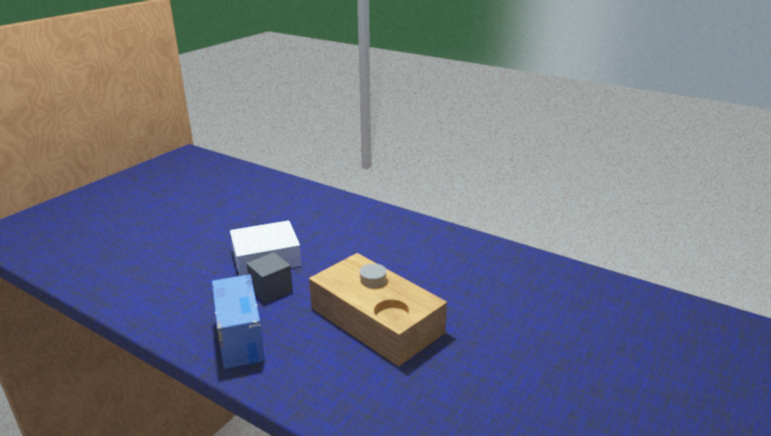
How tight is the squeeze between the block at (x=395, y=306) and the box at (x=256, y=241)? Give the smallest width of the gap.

around 10 cm

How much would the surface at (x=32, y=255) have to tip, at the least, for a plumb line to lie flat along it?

around 90 deg

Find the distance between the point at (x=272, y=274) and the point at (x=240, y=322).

around 14 cm

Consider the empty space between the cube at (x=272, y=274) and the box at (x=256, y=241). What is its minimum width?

around 2 cm

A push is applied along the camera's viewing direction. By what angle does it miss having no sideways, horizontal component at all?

around 61 deg

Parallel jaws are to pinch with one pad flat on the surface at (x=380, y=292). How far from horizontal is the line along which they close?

around 90 deg

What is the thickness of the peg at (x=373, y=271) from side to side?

around 4 cm

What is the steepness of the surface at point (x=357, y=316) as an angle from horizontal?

around 90 deg

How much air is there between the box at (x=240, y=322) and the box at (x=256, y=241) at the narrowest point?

around 10 cm

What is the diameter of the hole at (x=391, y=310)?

around 5 cm

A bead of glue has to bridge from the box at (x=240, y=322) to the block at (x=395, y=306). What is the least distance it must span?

around 8 cm

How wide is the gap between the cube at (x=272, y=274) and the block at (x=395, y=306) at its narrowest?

around 5 cm

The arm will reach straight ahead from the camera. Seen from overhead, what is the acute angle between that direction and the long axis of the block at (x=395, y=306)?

around 45 deg

